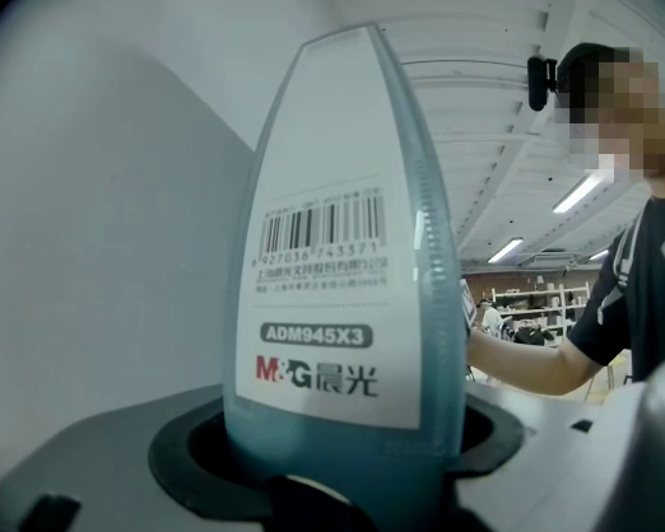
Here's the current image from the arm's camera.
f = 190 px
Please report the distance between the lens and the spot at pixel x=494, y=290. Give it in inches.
159.3 inches
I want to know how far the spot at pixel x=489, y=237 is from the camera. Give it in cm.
328.3 centimeters
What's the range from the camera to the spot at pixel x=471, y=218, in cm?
258.1 centimeters
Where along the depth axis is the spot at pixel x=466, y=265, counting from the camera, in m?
4.323 meters
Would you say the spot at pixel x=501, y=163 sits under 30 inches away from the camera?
No
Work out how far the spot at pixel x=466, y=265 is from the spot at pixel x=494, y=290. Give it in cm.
106.9 centimeters
